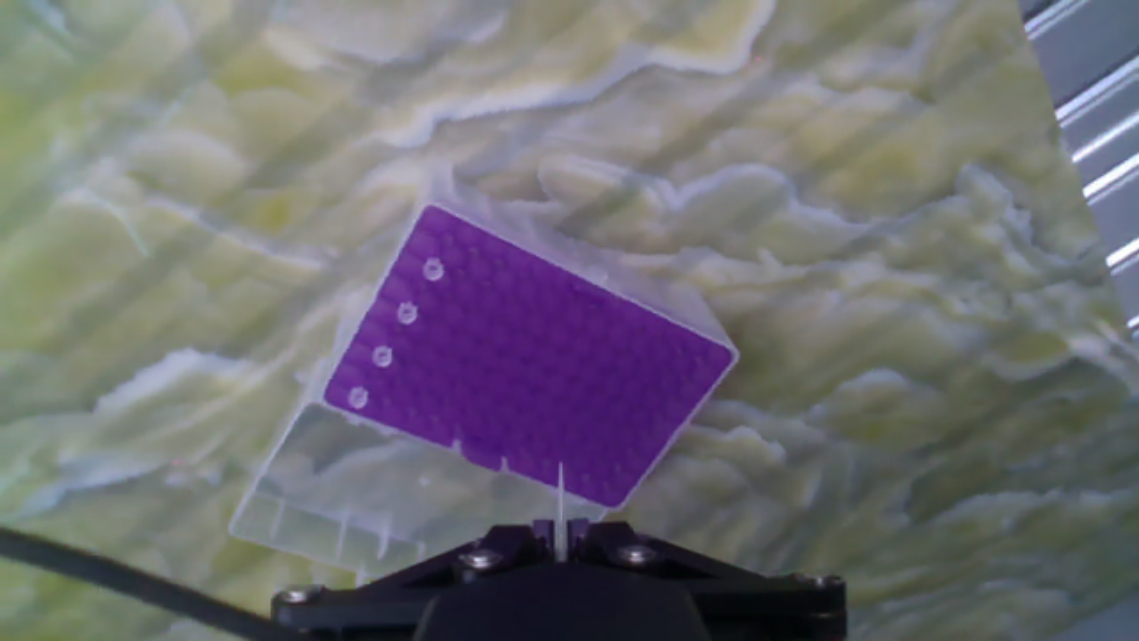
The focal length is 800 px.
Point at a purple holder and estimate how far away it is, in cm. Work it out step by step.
Location: (511, 358)
Edge pixels: (377, 295), (687, 417)
Apparent span = √((687 − 377)² + (417 − 295)²) = 333 px
Actual span ≈ 11.8 cm
Depth = focal length × actual span ÷ apparent span = 800 × 11.8 ÷ 333 = 28.3 cm
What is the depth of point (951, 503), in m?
0.397
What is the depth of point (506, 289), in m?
0.255
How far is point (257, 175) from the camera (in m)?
0.271
